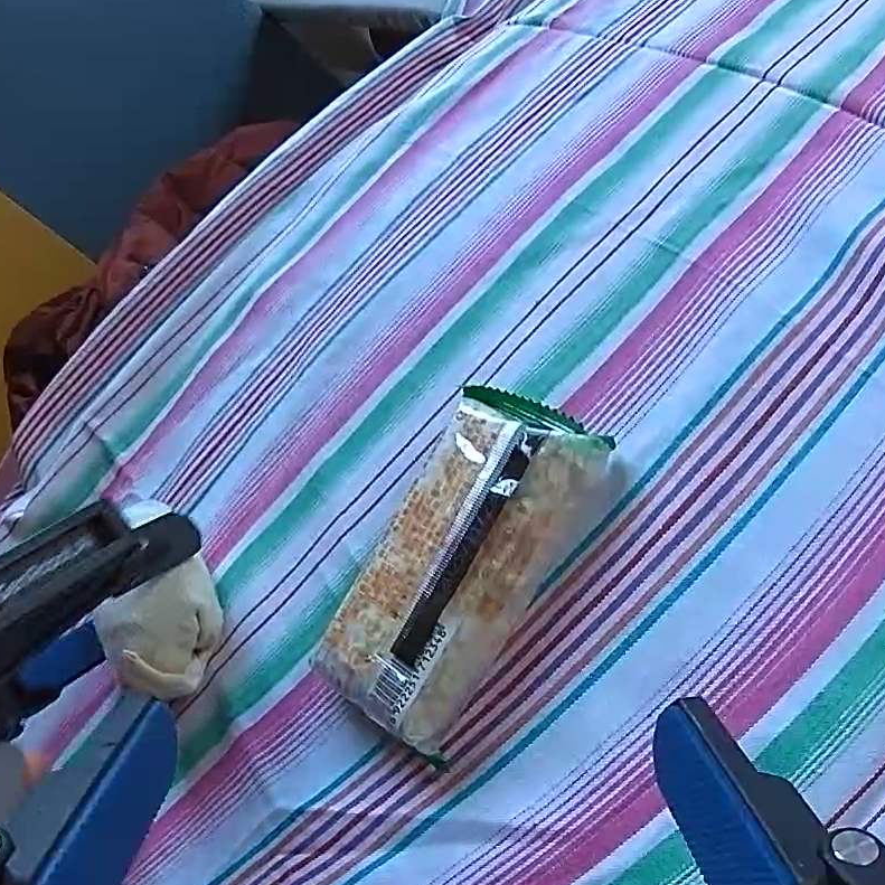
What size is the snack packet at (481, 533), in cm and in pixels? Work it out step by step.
Actual span ~ 10.3 cm
Endpoints: (375, 720), (553, 409)
Apparent span = sqrt((553 - 375)**2 + (720 - 409)**2) = 358 px
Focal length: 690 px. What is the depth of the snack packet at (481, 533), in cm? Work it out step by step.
Depth = focal length * actual span / apparent span = 690 * 10.3 / 358 = 19.9 cm
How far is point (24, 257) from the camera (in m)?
0.714
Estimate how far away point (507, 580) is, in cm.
18.5
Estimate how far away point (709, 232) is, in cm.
20.4
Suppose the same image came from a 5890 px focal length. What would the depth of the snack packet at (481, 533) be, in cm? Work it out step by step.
Depth = focal length * actual span / apparent span = 5890 * 10.3 / 358 = 169.5 cm
